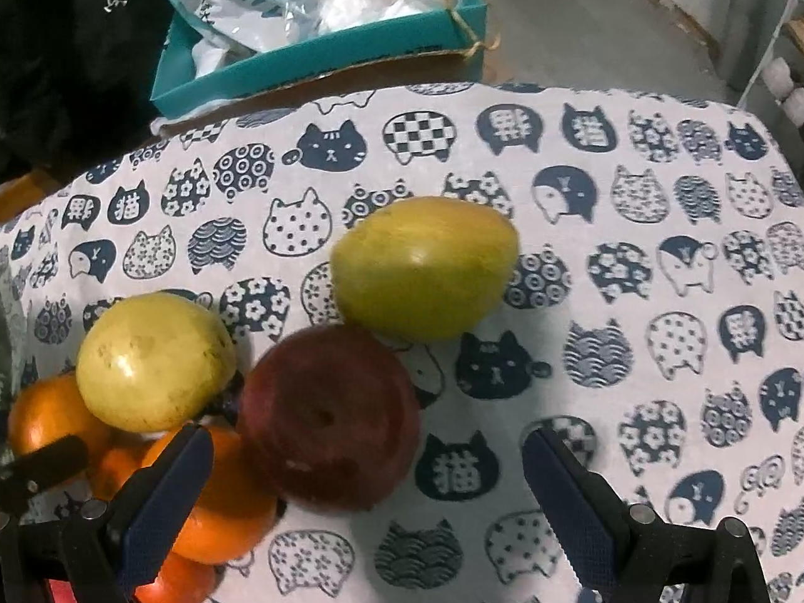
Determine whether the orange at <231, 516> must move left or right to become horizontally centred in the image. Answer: right
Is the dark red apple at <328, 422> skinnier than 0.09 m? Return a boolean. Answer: true
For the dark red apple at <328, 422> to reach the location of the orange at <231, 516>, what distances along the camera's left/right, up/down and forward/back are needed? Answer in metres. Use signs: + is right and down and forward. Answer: (-0.039, +0.041, +0.003)
